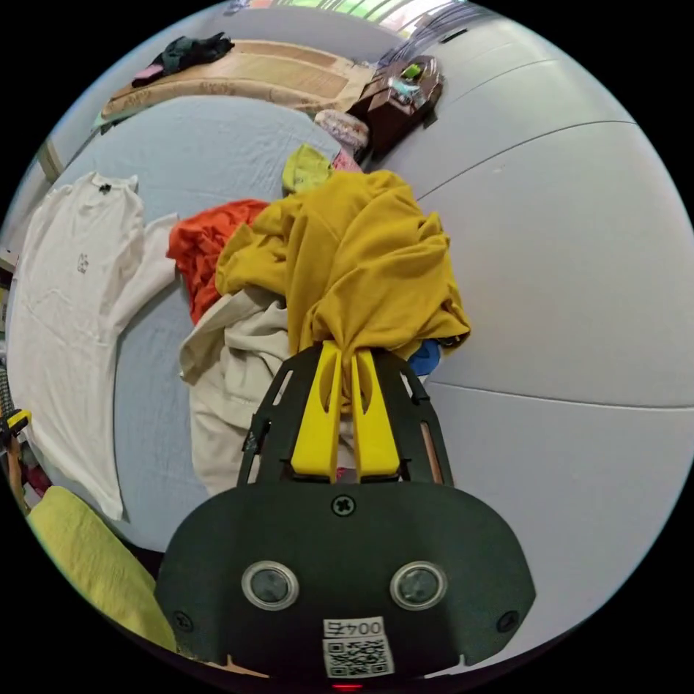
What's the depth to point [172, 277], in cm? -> 29.8 centimetres from the camera.
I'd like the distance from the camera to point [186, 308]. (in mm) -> That's 315 millimetres.
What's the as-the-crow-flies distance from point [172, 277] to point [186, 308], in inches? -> Roughly 2.8 inches in a straight line.
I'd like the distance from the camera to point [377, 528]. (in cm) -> That's 3.9 centimetres.
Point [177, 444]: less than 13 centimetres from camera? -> No.
